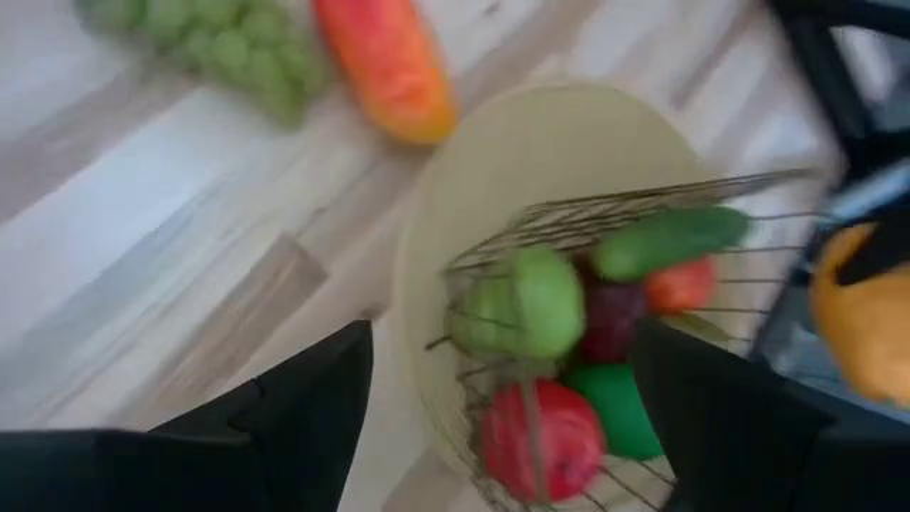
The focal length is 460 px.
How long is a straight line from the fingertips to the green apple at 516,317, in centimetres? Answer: 18.3
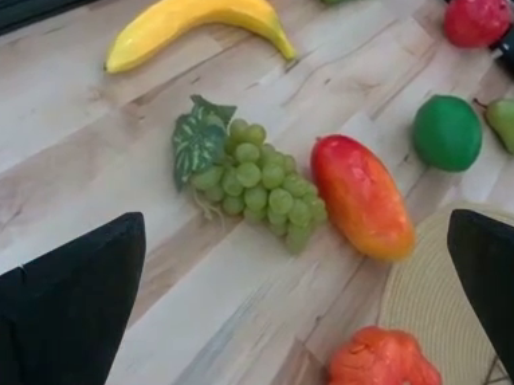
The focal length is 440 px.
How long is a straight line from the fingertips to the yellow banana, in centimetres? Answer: 33.2
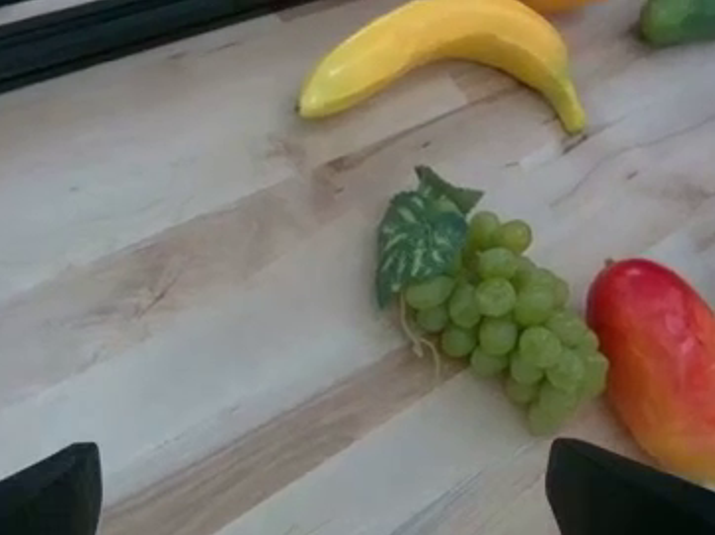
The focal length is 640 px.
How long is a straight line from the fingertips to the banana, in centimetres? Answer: 35.6
